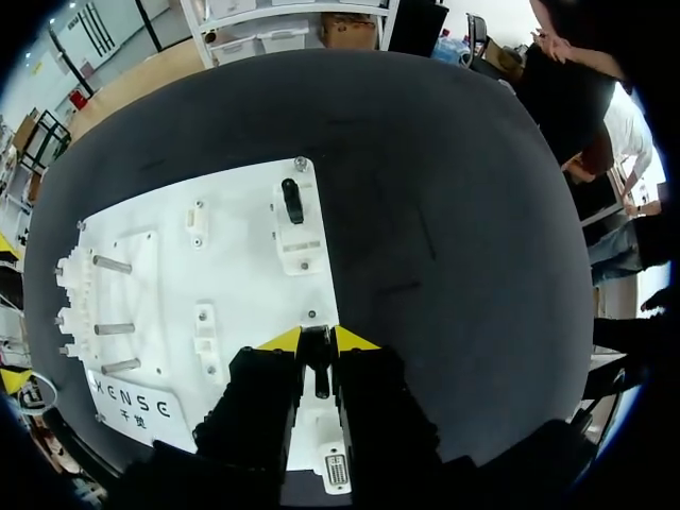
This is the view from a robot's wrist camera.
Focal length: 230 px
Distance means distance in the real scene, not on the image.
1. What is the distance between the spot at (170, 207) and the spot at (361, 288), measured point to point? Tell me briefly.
Close to 6.7 in.
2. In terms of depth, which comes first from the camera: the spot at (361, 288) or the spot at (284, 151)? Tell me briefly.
The spot at (361, 288).
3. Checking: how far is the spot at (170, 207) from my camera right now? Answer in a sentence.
Its depth is about 6.2 in.
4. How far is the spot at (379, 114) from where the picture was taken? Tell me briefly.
Estimated at 7.7 in.
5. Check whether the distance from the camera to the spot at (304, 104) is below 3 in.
Nope.
